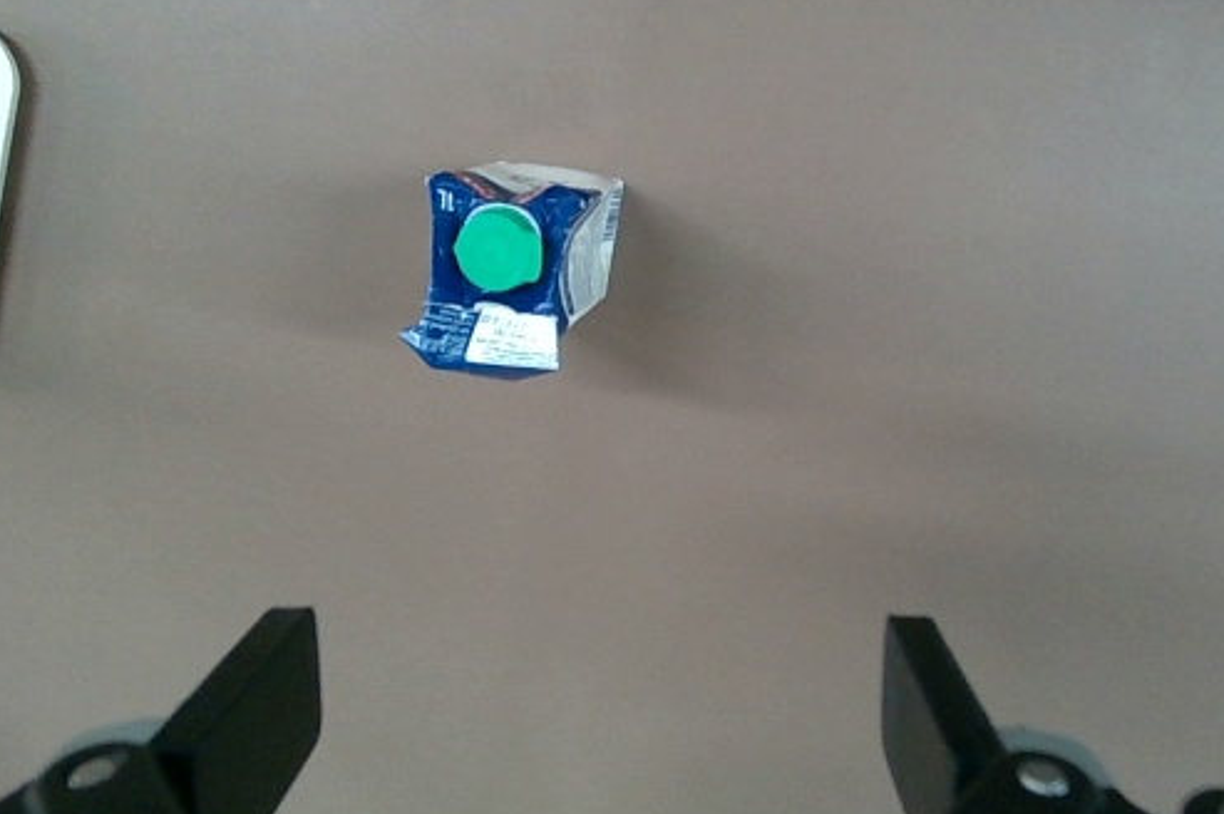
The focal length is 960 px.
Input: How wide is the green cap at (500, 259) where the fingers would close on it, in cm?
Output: 3.4 cm
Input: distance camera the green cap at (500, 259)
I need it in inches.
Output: 14.6 in
